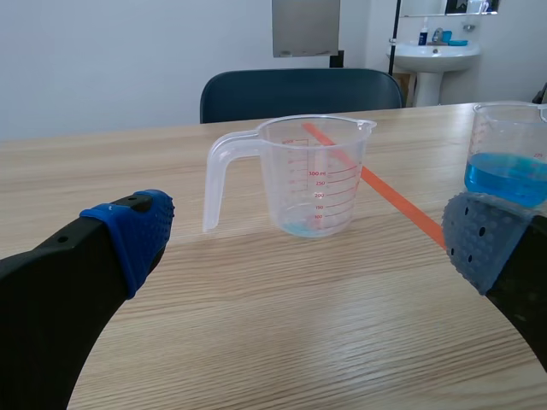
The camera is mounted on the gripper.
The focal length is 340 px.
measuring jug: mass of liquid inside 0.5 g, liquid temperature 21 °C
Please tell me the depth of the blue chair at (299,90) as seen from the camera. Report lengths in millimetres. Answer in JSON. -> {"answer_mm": 725}
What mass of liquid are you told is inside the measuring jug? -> 0.5 g
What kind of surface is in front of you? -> It is a light table top with a wood grain.
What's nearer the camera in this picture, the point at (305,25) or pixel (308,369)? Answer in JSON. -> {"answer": "pixel (308,369)"}
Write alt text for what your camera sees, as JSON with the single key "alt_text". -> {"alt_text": "A clear plastic measuring jug with a handle stands between two gripper fingers with blue tips, near a container of blue liquid."}
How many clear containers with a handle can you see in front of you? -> I can see one clear container with a handle.
